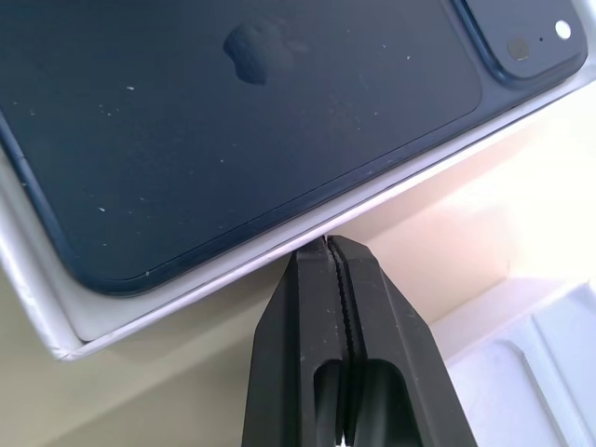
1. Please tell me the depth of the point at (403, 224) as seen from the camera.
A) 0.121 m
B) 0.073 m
A
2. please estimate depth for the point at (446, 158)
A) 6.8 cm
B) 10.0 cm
B
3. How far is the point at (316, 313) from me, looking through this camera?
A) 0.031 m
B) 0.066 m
B
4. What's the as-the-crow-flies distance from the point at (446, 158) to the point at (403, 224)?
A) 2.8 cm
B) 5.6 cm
A
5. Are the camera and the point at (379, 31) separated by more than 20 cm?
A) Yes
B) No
B
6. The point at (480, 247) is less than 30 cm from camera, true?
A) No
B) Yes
B
